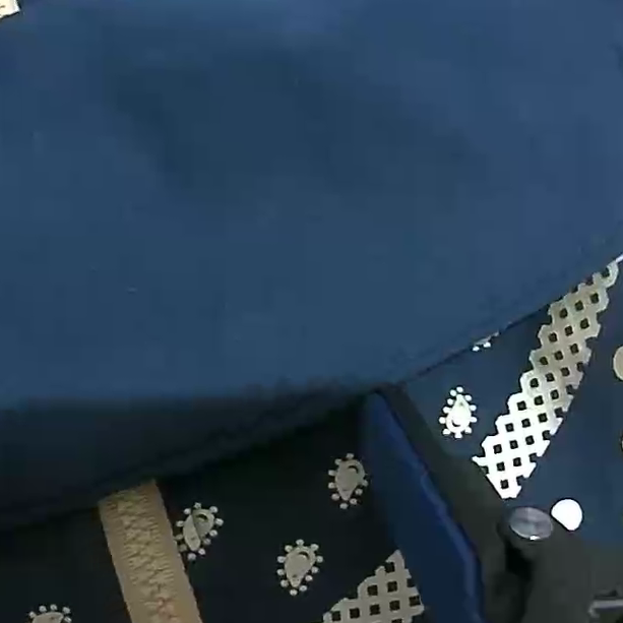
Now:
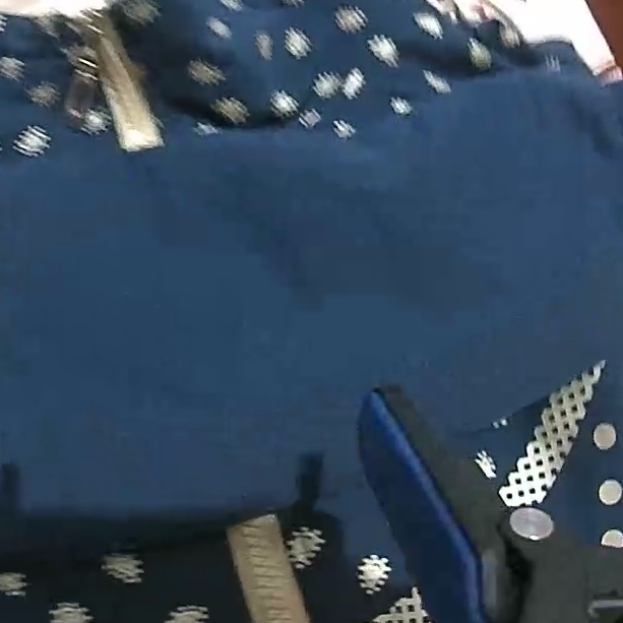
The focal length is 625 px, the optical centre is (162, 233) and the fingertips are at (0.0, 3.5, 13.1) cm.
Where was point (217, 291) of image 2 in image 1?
[75, 190]
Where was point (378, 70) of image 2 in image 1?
out of view
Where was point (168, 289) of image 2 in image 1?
[14, 192]
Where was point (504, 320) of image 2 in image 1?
[476, 205]
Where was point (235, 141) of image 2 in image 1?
out of view
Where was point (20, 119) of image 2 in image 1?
out of view
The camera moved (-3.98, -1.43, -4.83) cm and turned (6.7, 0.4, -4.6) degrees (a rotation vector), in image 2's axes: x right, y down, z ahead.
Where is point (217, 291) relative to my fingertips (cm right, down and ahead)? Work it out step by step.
Match in image 1: (75, 190)
Lens distortion: small
Without the rotation = (75, 190) rotated by (-6.7, -0.4, 4.6) degrees = (72, 256)
Parallax in x = 72 - 217 = -145 px
Pixels from centre = 72 - 162 = -90 px
Depth = (focal length * move right - pixels from centre * move ahead) / parallax = (625 * (-3.98) - (-90) * (-4.83)) / (-145) = (-2487.5 - 434.7) / (-145) = -2922.2 / (-145) = 20.2 cm
Right of the camera = (x - centre x) * depth / focal length = (217 - 162) * 20.2 / 625 = 1.8 cm
Down from the camera = (y - centre y) * depth / focal length = (291 - 233) * 20.2 / 625 = 1.9 cm
Offset = (right, down, depth) - fingertips = (1.8, 1.9, 20.2) - (0.0, 3.5, 13.1) = (1.8, -1.6, 7.1) cm
If I closed now, would that point be between the fingertips? no
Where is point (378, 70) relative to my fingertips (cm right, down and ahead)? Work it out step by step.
Match in image 1: out of view, so can't triangulate
Estimated depth ~ 23.6 cm
Right of the camera ~ 8.7 cm
Down from the camera ~ -6.6 cm
Offset = (right, down, depth) - fingertips = (8.7, -6.6, 23.6) - (0.0, 3.5, 13.1) = (8.7, -10.1, 10.5) cm
If I closed now, would that point be between the fingertips? no
